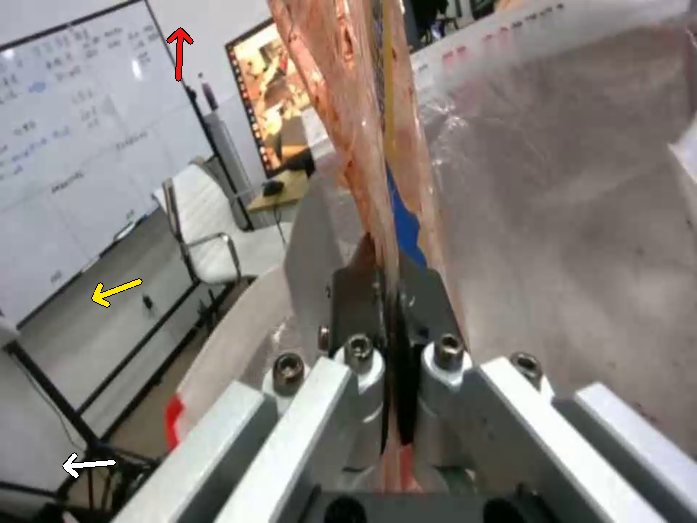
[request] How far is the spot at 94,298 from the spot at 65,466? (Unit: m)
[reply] Just about 0.81 metres.
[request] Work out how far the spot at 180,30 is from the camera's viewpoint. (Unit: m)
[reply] About 2.84 metres.
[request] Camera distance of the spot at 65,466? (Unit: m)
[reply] 2.21 metres, roughly.
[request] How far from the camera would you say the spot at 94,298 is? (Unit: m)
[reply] Approximately 2.37 metres.
